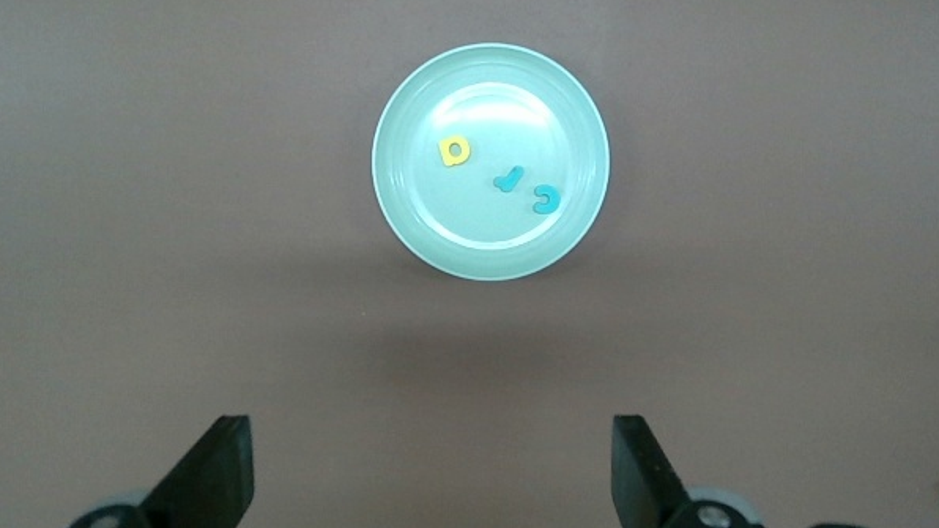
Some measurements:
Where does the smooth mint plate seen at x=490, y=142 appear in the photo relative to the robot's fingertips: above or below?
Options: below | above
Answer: above
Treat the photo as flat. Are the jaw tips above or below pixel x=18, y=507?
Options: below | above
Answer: above
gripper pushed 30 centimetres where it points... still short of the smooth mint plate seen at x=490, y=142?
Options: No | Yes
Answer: Yes
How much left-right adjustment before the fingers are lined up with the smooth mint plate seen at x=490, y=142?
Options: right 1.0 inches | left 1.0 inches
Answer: right 1.0 inches
